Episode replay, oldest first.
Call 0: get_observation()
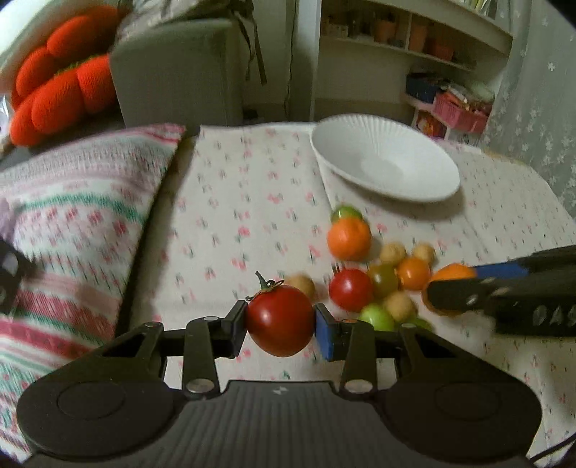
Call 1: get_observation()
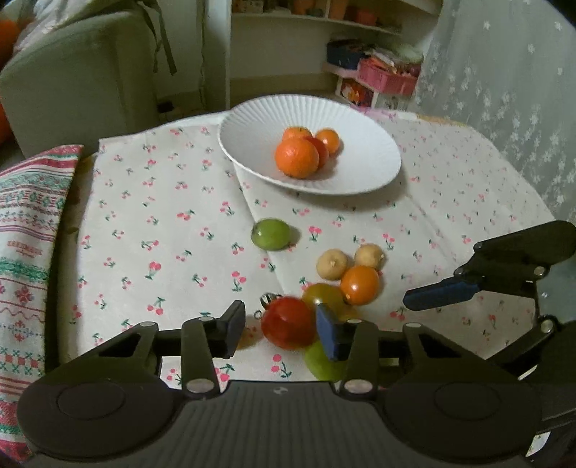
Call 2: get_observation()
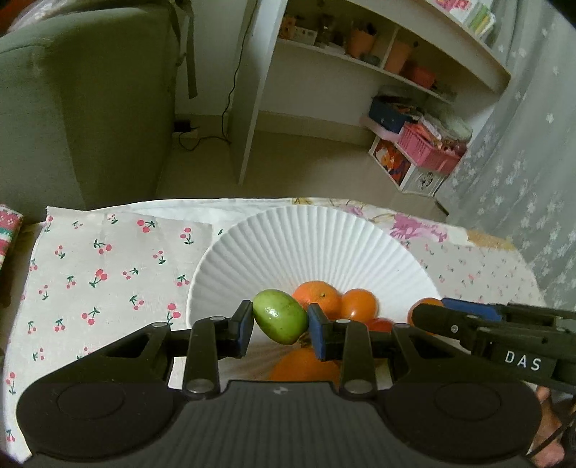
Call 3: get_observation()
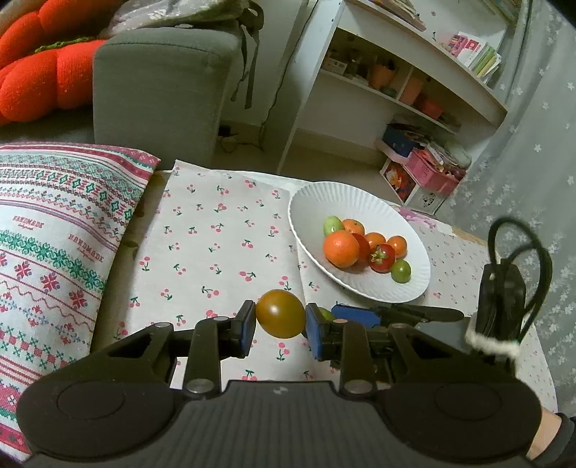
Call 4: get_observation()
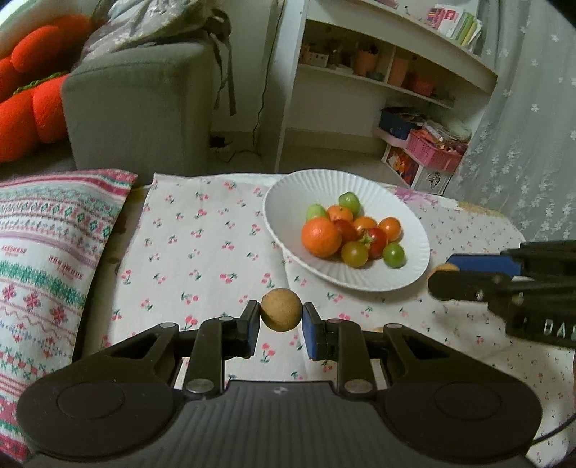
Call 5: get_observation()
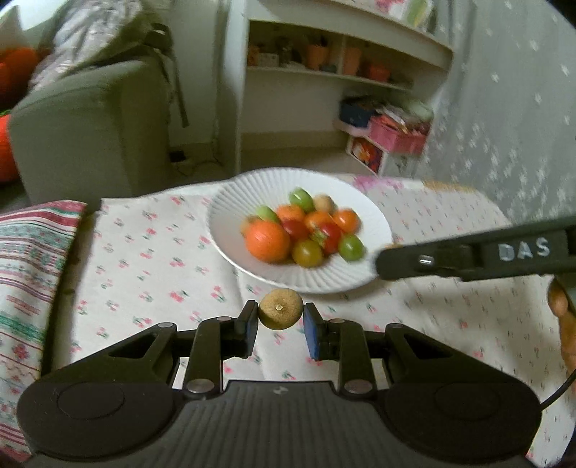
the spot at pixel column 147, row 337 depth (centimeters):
8.5
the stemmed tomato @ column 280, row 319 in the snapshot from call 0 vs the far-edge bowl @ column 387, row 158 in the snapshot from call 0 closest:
stemmed tomato
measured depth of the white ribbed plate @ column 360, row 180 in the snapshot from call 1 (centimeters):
26.0
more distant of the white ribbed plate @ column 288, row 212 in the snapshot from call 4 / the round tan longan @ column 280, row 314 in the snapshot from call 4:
white ribbed plate
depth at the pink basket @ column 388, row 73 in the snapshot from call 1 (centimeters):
92.9
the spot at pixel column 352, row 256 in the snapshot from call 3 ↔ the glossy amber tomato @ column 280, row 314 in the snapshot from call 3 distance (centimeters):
16.9
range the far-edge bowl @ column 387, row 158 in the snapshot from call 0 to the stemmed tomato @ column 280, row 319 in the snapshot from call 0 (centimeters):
33.6
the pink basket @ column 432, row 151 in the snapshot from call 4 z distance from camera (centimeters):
101.4
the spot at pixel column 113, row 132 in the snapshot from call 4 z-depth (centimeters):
29.2
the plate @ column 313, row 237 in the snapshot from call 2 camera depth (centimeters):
23.8
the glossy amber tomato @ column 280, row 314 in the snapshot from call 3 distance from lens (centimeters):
14.0
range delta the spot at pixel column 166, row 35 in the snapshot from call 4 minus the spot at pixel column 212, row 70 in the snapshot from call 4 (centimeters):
-18.9
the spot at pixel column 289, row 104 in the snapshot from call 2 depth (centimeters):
104.6
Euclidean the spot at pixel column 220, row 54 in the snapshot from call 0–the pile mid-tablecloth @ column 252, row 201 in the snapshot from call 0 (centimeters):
23.5
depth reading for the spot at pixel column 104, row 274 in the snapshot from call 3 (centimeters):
20.4
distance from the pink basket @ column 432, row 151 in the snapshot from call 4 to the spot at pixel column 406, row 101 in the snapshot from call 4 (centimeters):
40.5
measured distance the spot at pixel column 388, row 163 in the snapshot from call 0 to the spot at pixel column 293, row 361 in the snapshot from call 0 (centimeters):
31.0
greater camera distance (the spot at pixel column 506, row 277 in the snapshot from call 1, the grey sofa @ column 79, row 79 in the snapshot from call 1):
grey sofa @ column 79, row 79 in the snapshot from call 1
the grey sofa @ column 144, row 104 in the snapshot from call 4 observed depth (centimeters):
27.6
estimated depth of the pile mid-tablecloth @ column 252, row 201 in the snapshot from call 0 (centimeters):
30.9
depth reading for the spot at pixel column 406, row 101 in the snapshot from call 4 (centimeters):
119.0
